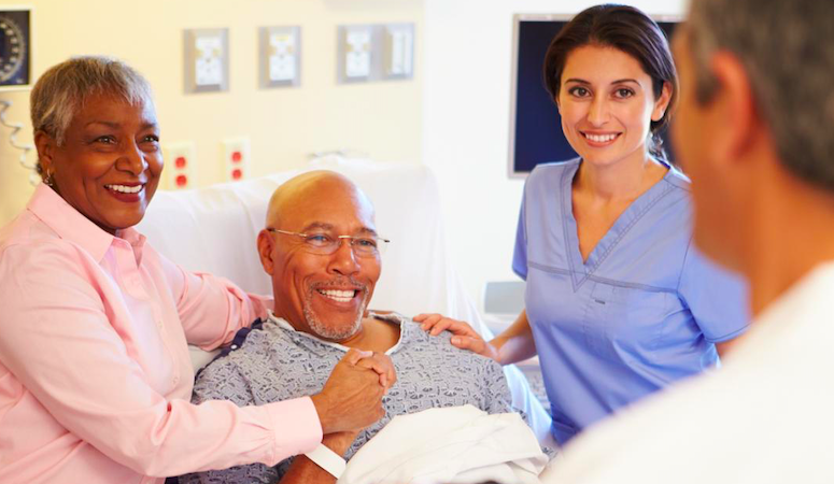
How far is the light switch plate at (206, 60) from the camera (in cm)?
276.2
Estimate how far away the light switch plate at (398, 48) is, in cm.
323.6
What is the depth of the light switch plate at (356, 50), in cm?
312.9
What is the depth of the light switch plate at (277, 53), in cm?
294.1
